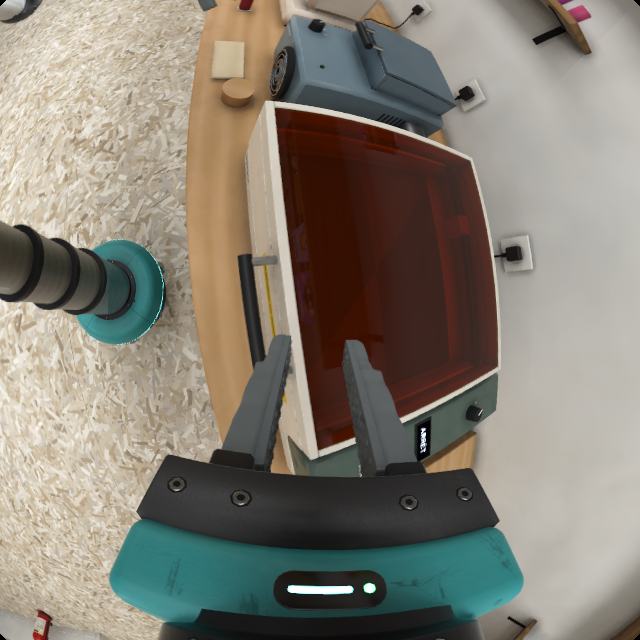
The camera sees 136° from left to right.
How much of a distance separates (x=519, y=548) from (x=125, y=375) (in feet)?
5.712

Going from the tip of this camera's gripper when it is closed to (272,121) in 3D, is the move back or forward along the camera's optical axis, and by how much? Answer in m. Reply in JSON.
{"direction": "forward", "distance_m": 0.099}

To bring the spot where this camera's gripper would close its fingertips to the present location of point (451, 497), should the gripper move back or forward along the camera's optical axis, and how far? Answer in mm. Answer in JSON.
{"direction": "back", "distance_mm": 118}

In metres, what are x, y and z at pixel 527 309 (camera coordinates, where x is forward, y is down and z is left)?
(0.534, -0.026, -0.515)

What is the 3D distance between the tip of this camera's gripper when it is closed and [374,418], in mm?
79

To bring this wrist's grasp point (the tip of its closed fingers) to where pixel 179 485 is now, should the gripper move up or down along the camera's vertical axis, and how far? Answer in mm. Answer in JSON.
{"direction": "down", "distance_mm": 18}

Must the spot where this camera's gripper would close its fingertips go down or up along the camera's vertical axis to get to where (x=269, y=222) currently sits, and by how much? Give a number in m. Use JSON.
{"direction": "up", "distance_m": 0.132}

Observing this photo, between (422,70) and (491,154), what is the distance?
1.016 feet

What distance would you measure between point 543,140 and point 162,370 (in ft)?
5.230

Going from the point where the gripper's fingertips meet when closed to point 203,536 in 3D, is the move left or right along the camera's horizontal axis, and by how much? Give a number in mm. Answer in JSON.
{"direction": "left", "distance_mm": 21}

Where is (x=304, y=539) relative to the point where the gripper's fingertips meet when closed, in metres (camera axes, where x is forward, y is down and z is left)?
(-0.127, 0.024, 0.001)

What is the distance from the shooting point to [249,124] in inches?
15.68

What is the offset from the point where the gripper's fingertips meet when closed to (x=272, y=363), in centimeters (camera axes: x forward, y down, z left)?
(-4.1, 0.2, 2.1)

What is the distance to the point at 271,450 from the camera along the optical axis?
0.082 metres

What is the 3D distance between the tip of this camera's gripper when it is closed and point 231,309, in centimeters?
27.4

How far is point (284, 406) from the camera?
0.363m

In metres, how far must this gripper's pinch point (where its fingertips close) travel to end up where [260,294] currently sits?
0.242

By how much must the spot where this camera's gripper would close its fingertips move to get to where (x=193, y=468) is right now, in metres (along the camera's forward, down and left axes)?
(-0.115, 0.017, 0.028)

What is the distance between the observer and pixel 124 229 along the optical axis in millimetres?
998

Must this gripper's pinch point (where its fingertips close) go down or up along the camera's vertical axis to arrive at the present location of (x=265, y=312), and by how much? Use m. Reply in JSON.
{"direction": "up", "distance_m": 0.029}
